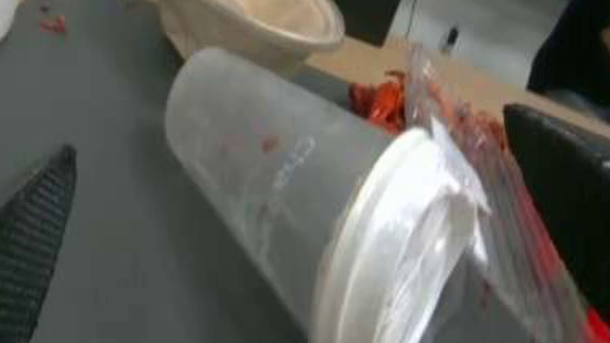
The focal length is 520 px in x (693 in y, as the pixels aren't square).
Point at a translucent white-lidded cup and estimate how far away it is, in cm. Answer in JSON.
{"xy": [351, 215], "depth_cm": 18.7}
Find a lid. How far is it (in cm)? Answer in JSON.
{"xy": [405, 231], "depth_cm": 18.7}
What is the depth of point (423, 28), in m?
2.917
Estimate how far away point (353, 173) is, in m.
0.200
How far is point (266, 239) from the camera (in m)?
0.220
